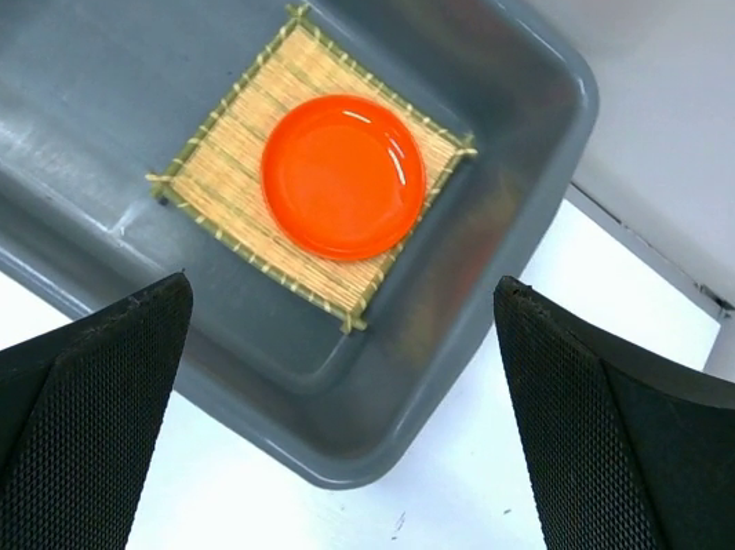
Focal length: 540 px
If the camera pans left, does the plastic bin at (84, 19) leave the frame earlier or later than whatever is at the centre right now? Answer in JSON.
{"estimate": "later"}

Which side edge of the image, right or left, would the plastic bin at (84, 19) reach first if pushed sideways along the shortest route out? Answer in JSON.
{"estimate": "left"}

